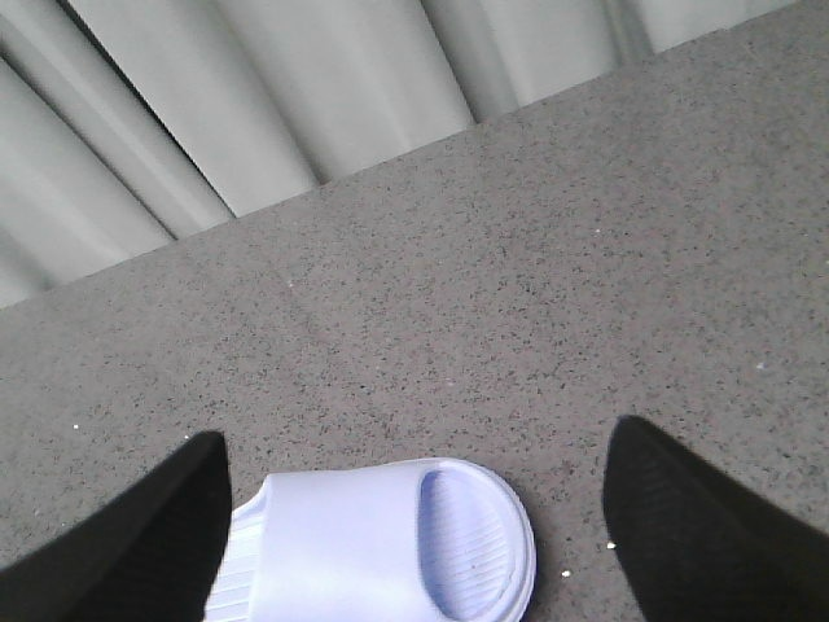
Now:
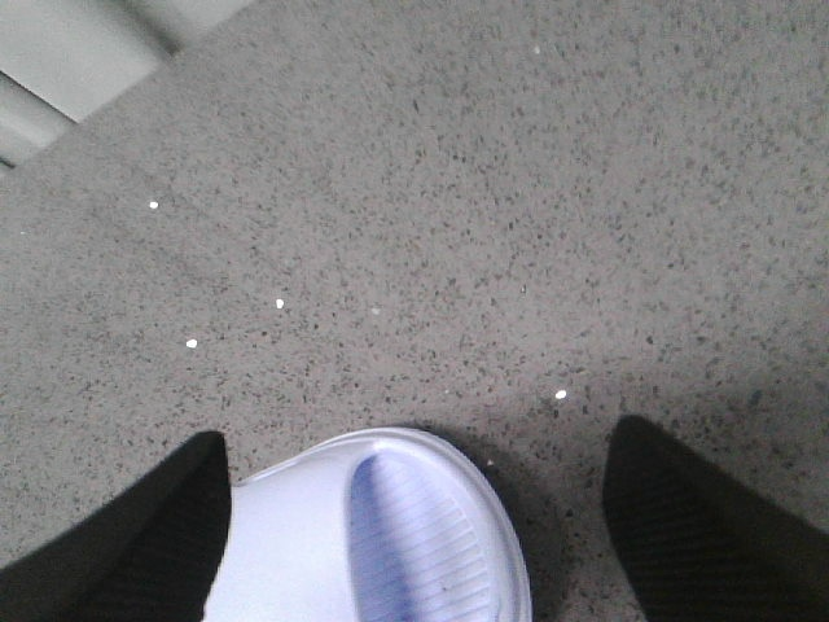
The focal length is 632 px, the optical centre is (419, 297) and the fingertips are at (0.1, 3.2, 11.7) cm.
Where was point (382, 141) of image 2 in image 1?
[475, 271]
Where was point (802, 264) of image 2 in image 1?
[755, 400]
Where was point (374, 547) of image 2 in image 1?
[427, 536]
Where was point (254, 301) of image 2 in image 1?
[358, 363]
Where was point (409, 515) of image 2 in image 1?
[456, 517]
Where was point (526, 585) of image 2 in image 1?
[533, 569]
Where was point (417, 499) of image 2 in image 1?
[464, 506]
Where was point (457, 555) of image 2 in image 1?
[487, 544]
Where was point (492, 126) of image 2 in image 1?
[558, 275]
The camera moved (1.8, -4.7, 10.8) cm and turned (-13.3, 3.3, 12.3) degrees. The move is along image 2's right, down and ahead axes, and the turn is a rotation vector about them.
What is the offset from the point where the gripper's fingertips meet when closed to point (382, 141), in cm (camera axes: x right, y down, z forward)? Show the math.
In image 1: (475, 271)
Lens distortion: small
With the camera's turn undone = (475, 271) rotated by (13.3, -3.3, -12.3) degrees = (417, 113)
Disparity in x = 417 − 382 = 35 px
Pixels from centre = 417 − 419 = -2 px
Depth = (focal length × move right − pixels from centre × move ahead) / disparity = (632 × 1.8 − (-2) × 10.8) / 35 = (1137.6 − (-21.6)) / 35 = 1159.2 / 35 = 33.1 cm
Right of the camera = (x − centre x) × depth / focal length = (382 − 419) × 33.1 / 632 = -1.9 cm
Down from the camera = (y − centre y) × depth / focal length = (141 − 297) × 33.1 / 632 = -8.2 cm
From the fingertips = (right, down, depth) − fingertips = (-1.9, -8.2, 33.1) − (0.1, 3.2, 11.7) = (-2.0, -11.4, 21.4) cm
Between the fingers? no
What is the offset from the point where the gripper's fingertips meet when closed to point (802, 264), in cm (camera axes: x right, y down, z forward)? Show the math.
In image 1: (755, 400)
Lens distortion: small
With the camera's turn undone = (755, 400) rotated by (13.3, -3.3, -12.3) degrees = (709, 184)
Disparity in x = 709 − 802 = -93 px
Pixels from centre = 709 − 419 = 290 px
Depth = (focal length × move right − pixels from centre × move ahead) / disparity = (632 × 1.8 − 290 × 10.8) / (-93) = (1137.6 − 3132) / (-93) = -1994.4 / (-93) = 21.4 cm
Right of the camera ≈ 12.8 cm
Down from the camera ≈ -1.1 cm
From the fingertips = (right, down, depth) − fingertips = (12.8, -1.1, 21.4) − (0.1, 3.2, 11.7) = (12.7, -4.3, 9.7) cm
Between the fingers? no
